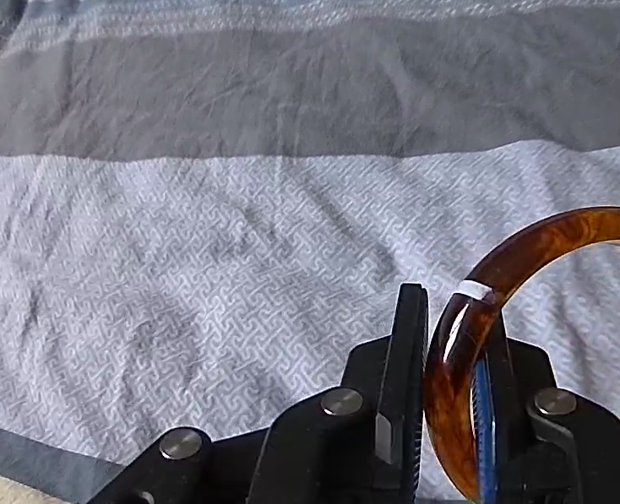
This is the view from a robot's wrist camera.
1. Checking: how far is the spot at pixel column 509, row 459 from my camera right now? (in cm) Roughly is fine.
7
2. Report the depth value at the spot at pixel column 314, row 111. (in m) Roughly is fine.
0.32
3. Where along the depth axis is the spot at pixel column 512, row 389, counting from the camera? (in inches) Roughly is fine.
3
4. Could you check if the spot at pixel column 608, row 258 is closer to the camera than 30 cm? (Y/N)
Y
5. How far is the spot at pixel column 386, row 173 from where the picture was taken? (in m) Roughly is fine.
0.27
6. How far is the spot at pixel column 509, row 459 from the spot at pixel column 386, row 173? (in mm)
214
